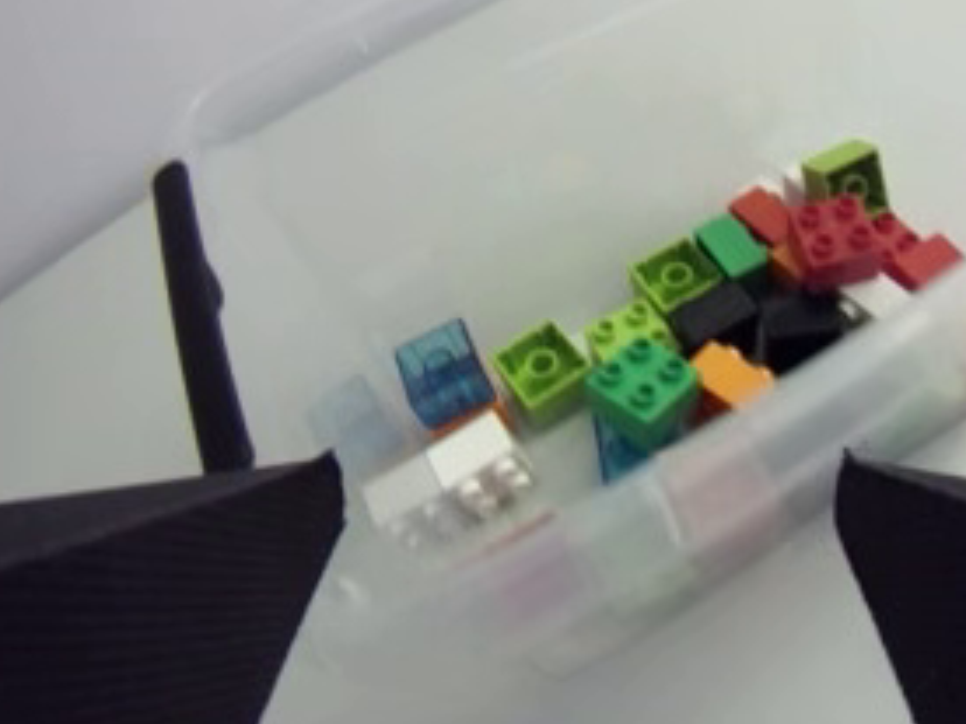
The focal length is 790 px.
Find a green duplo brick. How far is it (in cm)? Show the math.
Pixel: (537, 365)
Endpoints: (522, 339), (571, 412)
Size in pixels = sqrt((571 - 522)**2 + (412 - 339)**2) = 88 px
True size ~ 3.9 cm
Distance = focal length * true size / size in pixels = 790 * 3.9 / 88 = 35.0 cm
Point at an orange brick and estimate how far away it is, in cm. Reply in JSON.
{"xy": [715, 365], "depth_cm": 30.2}
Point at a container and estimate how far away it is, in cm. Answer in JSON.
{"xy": [453, 159], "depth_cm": 27.9}
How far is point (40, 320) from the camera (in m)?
0.43
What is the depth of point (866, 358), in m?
0.13
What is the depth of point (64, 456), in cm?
36.2
